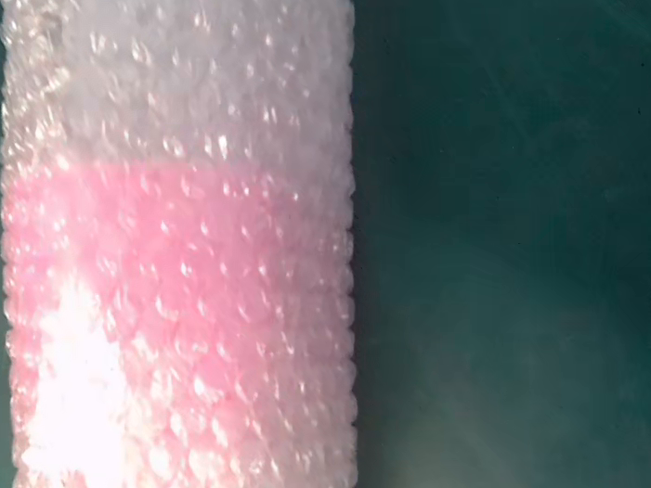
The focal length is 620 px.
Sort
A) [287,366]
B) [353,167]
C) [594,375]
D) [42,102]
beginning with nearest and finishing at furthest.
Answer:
[42,102], [287,366], [594,375], [353,167]

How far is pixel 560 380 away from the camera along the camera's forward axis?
0.666ft

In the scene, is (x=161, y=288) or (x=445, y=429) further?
(x=445, y=429)

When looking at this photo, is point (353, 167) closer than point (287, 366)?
No

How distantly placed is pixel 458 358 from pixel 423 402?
16 millimetres

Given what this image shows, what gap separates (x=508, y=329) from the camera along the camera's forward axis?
20.8 centimetres

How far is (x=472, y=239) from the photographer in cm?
21.4

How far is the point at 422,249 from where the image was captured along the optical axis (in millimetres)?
217

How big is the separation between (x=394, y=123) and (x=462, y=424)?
0.300ft

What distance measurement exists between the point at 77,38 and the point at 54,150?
25 mm

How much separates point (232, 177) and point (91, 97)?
0.04m

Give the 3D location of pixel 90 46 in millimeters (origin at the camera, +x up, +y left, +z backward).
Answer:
(45, 57, -149)

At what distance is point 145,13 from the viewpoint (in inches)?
6.09

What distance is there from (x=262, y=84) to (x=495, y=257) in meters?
0.09

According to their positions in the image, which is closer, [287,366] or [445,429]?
[287,366]

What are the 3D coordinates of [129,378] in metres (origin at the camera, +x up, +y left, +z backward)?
(-0.031, 0.048, -0.148)

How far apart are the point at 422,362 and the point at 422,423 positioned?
0.059 feet

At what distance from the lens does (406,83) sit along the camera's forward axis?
22.4 centimetres

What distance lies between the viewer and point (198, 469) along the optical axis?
155 millimetres

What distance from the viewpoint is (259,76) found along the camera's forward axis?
0.573ft

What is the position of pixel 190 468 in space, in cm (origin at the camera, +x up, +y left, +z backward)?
(-5.4, 3.4, -15.4)

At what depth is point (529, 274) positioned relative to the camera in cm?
20.9

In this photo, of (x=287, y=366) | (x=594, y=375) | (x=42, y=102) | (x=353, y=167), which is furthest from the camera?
(x=353, y=167)
